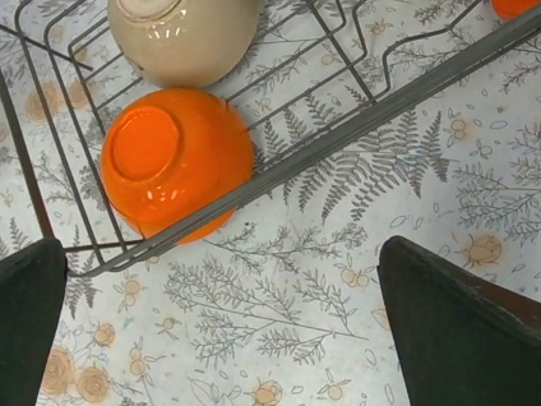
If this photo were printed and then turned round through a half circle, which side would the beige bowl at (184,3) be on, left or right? Right
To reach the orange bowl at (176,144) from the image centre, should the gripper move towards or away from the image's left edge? Towards
